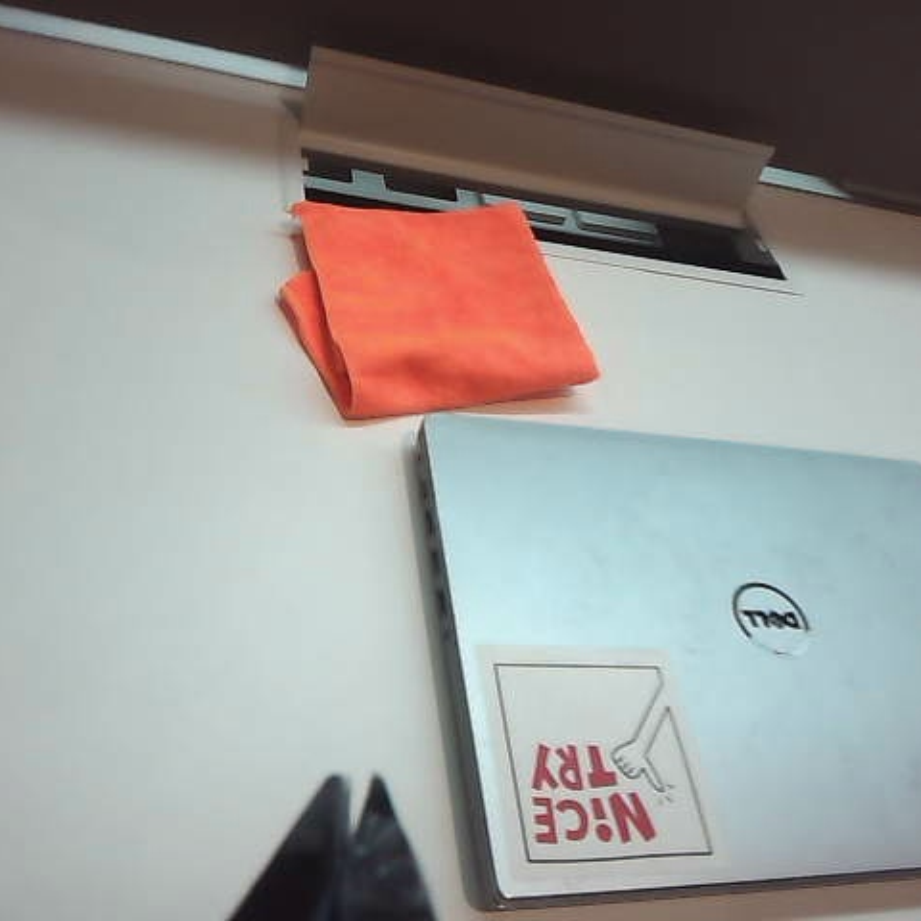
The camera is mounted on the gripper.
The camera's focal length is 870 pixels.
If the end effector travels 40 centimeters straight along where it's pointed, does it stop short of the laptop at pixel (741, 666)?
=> No
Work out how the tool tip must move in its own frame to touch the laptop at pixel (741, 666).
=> 14.3 centimeters to the right; 19.3 centimeters down; 23.8 centimeters forward
